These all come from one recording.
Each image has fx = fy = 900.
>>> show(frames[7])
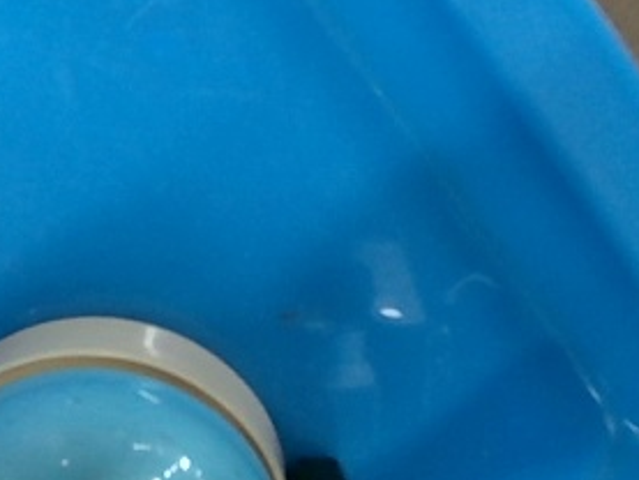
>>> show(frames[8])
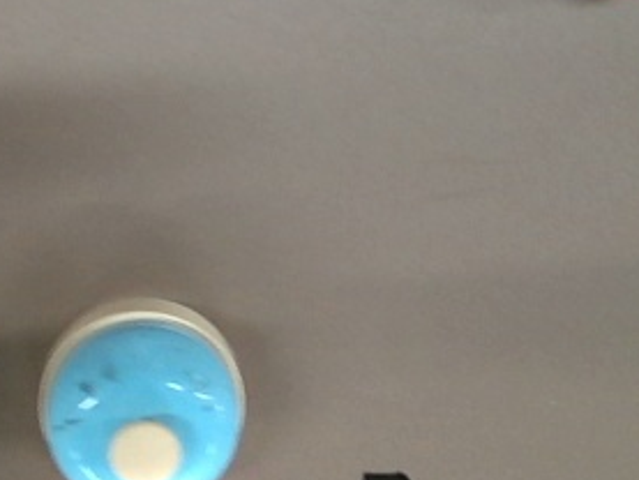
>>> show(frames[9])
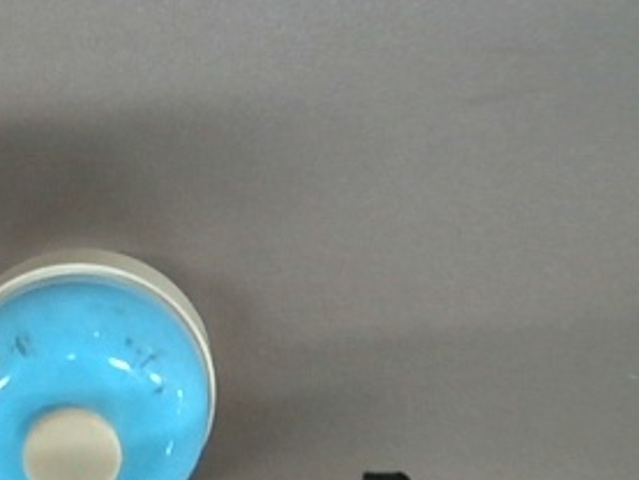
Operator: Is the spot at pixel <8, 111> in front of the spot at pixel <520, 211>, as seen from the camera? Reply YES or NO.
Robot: YES
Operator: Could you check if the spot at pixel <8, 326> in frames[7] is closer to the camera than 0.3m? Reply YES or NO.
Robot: YES
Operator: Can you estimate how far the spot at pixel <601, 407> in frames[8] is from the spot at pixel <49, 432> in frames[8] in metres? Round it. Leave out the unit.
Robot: 0.18
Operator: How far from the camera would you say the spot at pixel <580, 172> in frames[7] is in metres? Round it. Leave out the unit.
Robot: 0.12
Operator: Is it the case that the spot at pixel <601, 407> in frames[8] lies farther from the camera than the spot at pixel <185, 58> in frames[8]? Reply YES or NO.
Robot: YES
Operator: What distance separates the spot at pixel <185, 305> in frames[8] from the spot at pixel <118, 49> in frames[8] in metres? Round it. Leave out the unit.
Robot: 0.08
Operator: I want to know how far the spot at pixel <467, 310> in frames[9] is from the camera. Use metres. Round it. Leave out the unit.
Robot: 0.23
